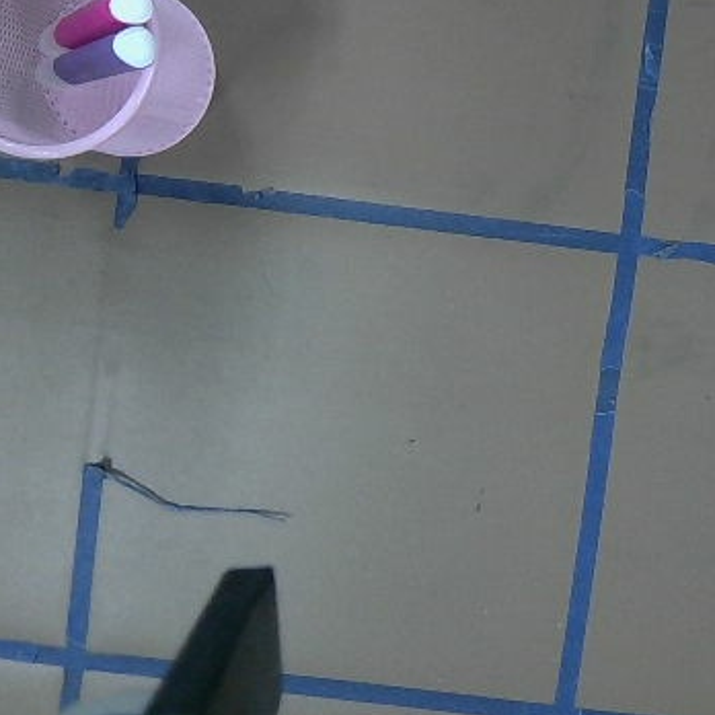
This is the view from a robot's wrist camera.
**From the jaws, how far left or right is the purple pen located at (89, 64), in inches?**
left: 6.7 in

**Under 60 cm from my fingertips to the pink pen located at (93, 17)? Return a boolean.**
true

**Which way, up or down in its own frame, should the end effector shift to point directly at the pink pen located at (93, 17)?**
up

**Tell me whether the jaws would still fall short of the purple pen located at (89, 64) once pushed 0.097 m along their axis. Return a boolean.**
true

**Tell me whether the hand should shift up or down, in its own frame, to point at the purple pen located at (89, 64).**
up

